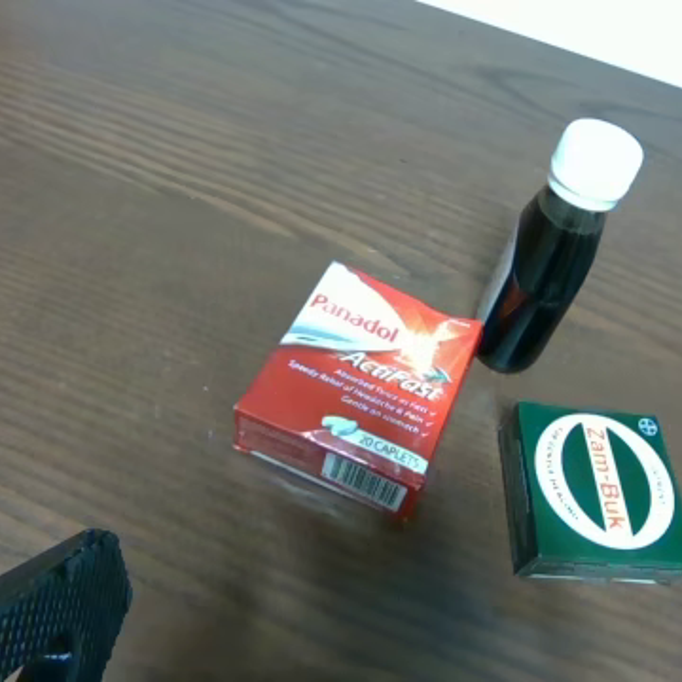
[request] If a scanner read this picture from top to bottom, which of the white cap seen at [597, 154] or the dark bottle seen at [546, 258] would get scanned last?
[reply] the dark bottle
[request] When listing objects in order starting from the image's left edge, does the white cap seen at [597, 154] come after or before the gripper?
[reply] after
